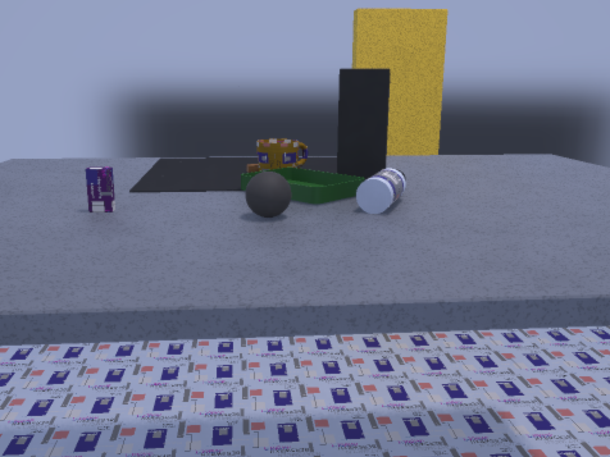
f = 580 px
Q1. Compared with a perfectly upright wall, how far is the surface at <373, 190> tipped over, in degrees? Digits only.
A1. 0

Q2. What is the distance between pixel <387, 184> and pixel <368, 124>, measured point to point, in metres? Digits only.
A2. 0.187

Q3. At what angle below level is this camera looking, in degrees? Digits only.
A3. 14

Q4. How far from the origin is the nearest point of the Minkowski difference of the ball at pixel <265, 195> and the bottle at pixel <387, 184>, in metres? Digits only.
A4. 0.086

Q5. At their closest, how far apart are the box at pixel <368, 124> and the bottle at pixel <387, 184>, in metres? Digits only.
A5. 0.033

